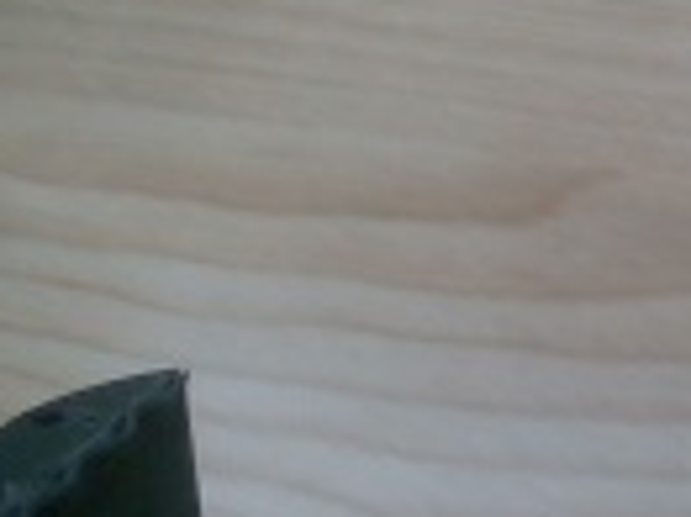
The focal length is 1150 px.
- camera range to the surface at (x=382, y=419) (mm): 172
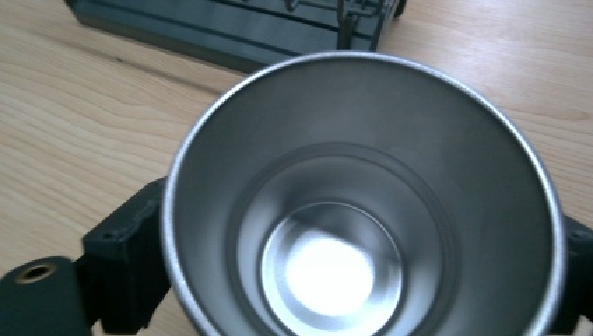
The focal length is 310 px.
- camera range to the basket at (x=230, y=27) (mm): 195
